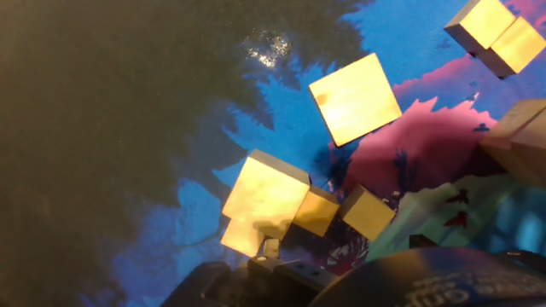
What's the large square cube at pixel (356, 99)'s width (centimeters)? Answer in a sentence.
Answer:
Edge to edge, the large square cube at pixel (356, 99) spans 5.2 centimeters.
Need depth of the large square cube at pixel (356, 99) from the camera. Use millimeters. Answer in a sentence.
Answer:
The z-distance from the camera to the large square cube at pixel (356, 99) is 271 millimeters.
